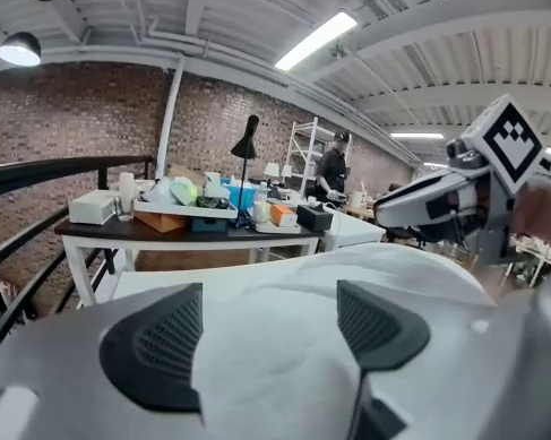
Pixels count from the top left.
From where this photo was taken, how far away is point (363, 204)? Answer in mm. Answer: 2116
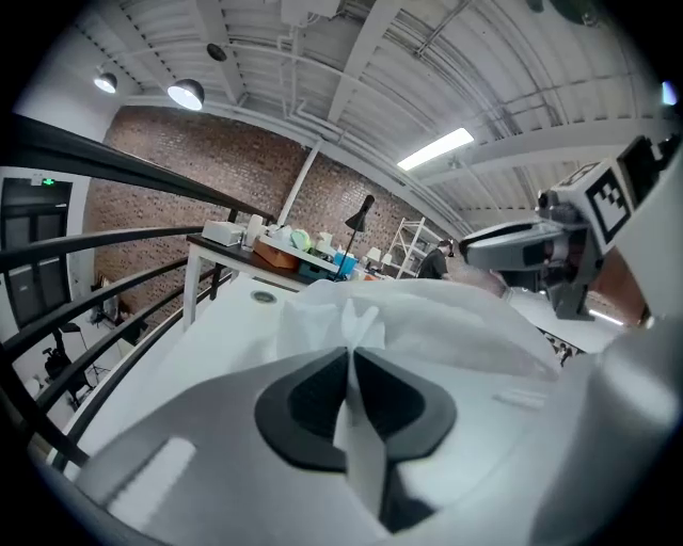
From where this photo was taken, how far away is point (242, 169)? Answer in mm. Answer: 2203
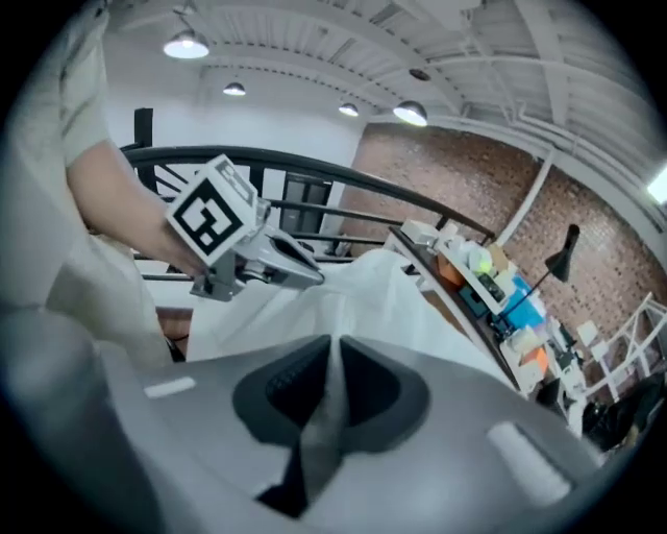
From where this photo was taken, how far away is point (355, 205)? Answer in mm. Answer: 5270
